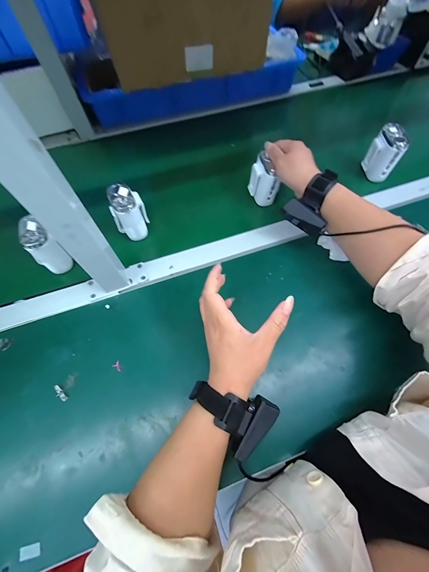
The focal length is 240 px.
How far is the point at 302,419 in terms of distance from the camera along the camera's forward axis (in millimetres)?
324

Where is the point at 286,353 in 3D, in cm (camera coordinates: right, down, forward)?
(10.6, 9.9, 35.8)

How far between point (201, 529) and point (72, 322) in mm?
312

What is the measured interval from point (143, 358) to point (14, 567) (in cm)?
24.4

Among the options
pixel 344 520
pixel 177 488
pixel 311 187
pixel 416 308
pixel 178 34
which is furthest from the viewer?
pixel 178 34

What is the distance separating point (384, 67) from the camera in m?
0.767

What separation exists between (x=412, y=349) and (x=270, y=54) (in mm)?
741

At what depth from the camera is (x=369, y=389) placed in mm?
322

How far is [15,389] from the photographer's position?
34.6 centimetres

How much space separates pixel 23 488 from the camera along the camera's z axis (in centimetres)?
28.9

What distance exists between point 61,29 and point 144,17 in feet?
0.613

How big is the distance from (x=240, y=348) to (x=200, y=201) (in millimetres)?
485

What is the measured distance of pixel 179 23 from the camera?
1.544ft

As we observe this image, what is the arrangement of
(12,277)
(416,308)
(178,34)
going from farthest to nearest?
(12,277), (178,34), (416,308)

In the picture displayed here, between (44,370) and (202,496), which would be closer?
(202,496)

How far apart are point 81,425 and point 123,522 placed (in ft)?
0.485

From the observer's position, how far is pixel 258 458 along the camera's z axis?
0.977 ft

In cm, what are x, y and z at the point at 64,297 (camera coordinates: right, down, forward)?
(-24.7, 1.9, 40.1)

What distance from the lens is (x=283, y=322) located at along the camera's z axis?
0.851ft

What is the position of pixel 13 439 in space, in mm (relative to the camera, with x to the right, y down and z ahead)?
(-261, 199, 317)

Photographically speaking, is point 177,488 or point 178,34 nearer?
point 177,488

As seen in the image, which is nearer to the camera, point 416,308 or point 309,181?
point 416,308

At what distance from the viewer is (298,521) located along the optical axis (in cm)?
19.5
